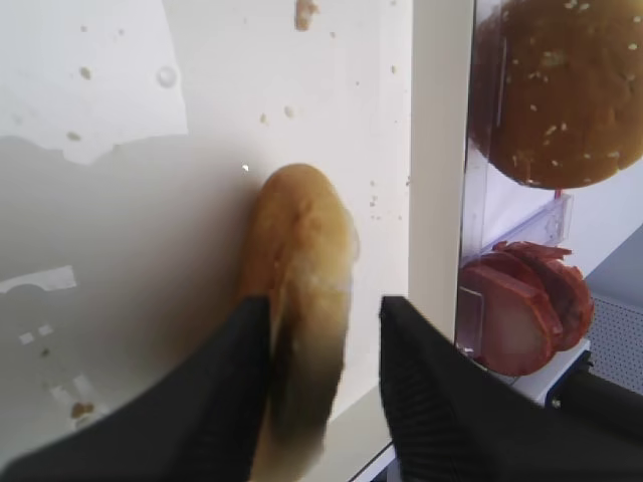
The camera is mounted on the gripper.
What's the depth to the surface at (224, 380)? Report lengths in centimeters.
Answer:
8.0 centimeters.
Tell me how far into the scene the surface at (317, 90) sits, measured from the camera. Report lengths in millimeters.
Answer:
183 millimeters.
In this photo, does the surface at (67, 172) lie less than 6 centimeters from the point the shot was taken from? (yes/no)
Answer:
No.
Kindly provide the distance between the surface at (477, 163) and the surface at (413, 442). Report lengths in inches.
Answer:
6.5 inches.
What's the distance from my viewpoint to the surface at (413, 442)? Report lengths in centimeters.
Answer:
8.8 centimeters.
